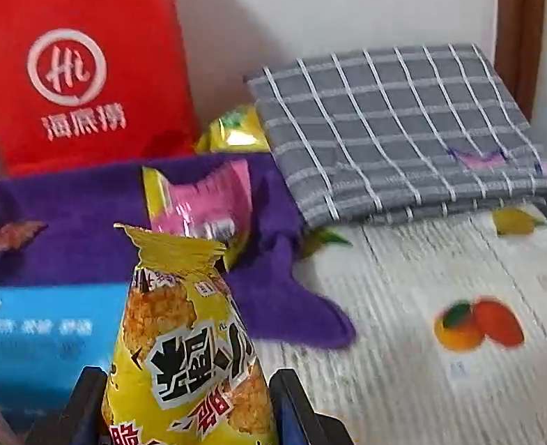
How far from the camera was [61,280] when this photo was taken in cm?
35.0

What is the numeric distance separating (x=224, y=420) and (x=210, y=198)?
256 millimetres

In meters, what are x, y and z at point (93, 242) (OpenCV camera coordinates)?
(-0.174, 0.018, 0.391)

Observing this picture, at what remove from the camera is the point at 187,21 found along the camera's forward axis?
1.589 ft

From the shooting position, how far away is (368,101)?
1.600ft

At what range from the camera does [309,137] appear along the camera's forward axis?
0.439m

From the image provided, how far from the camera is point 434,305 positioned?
0.323 meters

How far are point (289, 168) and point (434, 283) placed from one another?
17.2 centimetres

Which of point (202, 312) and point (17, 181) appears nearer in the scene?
point (202, 312)

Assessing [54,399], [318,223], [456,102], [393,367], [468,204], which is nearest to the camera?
[54,399]

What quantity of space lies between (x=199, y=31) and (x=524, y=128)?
0.430 m

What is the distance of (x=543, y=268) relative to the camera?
0.351 m

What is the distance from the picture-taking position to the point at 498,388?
0.257 m

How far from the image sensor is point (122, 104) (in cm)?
41.7

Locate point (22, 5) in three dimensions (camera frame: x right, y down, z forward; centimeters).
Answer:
(-23.2, -22.4, 33.2)

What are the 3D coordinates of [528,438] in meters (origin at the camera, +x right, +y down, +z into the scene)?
(0.178, 0.132, 0.222)

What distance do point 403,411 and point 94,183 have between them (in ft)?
1.251

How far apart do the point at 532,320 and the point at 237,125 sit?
36.0 centimetres

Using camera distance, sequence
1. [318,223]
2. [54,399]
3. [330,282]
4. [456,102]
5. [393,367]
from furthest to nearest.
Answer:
[456,102] → [318,223] → [330,282] → [393,367] → [54,399]

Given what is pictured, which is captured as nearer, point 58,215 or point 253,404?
point 253,404

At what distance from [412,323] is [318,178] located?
0.526ft

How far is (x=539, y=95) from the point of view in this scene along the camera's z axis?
0.532 metres
